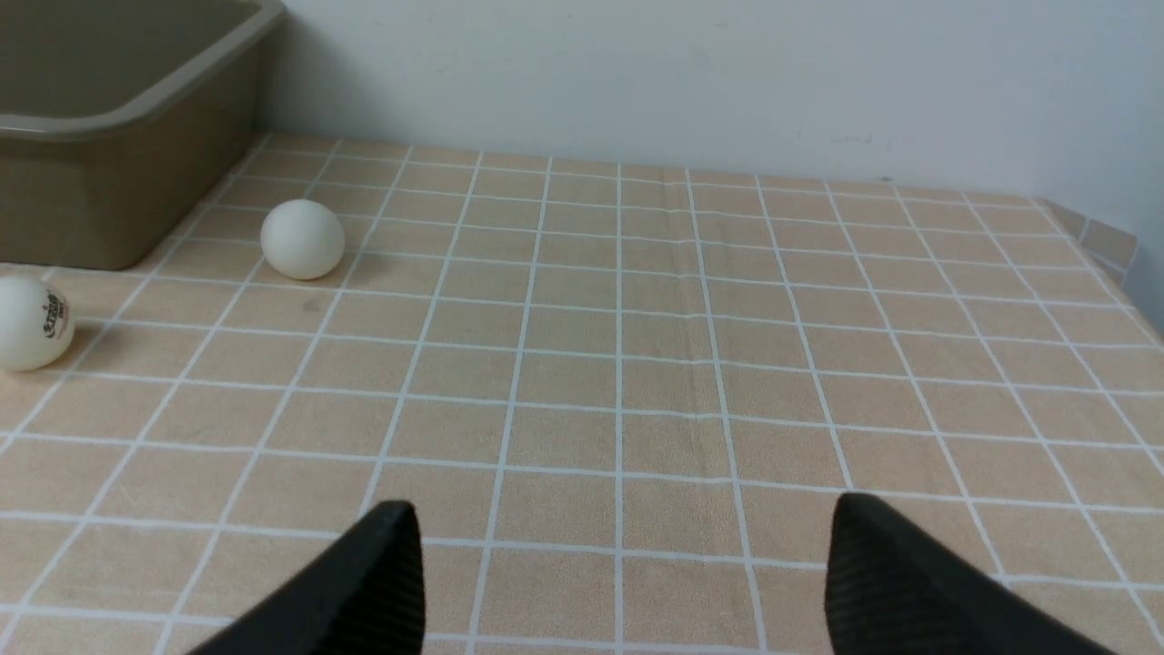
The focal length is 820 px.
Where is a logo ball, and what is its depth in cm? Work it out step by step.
Position in the image: (31, 323)
Endpoints: (37, 279), (37, 368)
Size in pixels = 368 - 279 = 89 px
Physical size ≈ 3.7 cm
Depth = focal length · physical size / size in pixels = 820 · 3.7 / 89 = 34.1 cm
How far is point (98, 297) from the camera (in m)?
0.40
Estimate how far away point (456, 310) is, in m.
0.42
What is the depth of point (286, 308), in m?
0.41
